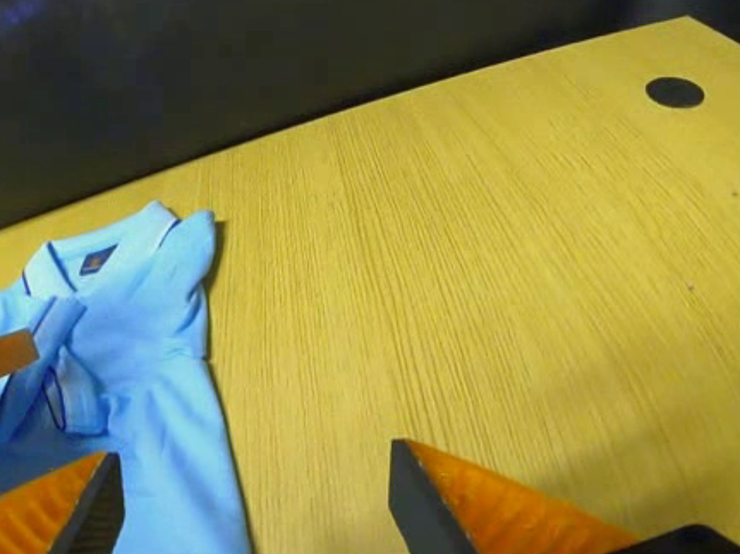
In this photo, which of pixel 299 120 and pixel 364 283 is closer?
pixel 364 283

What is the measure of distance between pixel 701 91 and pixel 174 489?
51.8 cm

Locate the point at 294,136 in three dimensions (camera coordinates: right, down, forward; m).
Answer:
(-0.069, -0.152, 0.503)

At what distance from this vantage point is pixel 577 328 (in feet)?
0.945

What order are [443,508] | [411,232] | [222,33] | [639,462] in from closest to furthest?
[443,508], [639,462], [411,232], [222,33]

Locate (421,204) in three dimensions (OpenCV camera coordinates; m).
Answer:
(0.038, -0.057, 0.389)

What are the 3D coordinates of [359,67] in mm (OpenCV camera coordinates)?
(-3, -226, 493)

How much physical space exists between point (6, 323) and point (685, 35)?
2.434ft

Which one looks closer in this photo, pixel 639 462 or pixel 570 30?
pixel 639 462

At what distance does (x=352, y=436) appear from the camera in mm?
276

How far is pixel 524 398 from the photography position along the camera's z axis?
0.268 meters

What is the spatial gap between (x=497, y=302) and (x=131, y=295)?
0.258 metres

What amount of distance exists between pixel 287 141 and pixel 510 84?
22.1cm

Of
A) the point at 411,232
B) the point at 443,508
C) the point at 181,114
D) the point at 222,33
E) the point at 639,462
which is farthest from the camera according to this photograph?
the point at 181,114

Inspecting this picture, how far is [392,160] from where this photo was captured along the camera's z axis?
434 millimetres

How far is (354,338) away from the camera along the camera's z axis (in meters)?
0.322

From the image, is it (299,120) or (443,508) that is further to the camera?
(299,120)

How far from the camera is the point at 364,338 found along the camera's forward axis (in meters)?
0.320

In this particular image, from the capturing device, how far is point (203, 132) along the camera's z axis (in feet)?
1.665

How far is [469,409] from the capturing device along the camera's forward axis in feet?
0.891

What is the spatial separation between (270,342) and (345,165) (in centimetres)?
19.1

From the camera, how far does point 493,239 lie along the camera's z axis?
1.143 feet

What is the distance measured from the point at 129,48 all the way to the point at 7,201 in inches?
9.87
